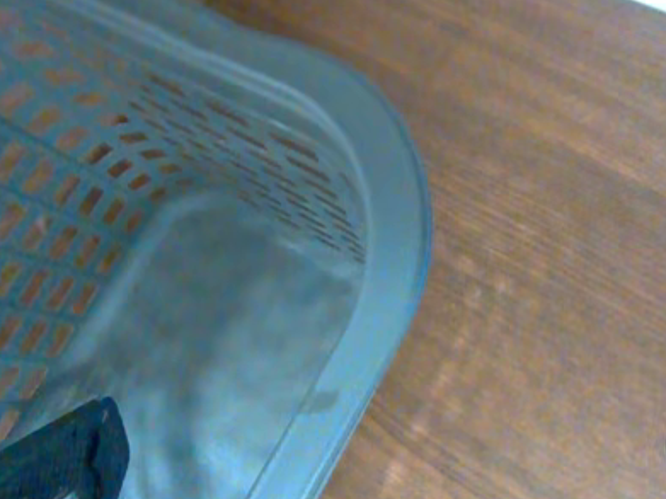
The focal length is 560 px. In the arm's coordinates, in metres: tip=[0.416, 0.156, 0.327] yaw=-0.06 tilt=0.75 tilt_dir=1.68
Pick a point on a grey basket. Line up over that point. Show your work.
Grey basket: pixel (72, 103)
Going straight down, the gripper lands at: (470, 400)
Error right in the image ~ -0.241 m
Error up in the image ~ 0.178 m
Image right, in the arm's axes = (cos(yaw), sin(yaw)) = (cos(-0.06), sin(-0.06)) = (0.998, -0.060)
Image up, in the arm's axes = (-sin(yaw), cos(yaw)) = (0.060, 0.998)
Move = error right * image right + error up * image up = -0.241 * (0.998, -0.060) + 0.178 * (0.060, 0.998) = (-0.230, 0.192) m
New position = tip + move = (0.416, 0.156) + (-0.230, 0.192) = (0.186, 0.348) m
Length of the move = sqrt((-0.230)**2 + 0.192**2) = 0.300 m
Lined up to begin with (within 0.02 m)? 0.300 >= 0.02, so no
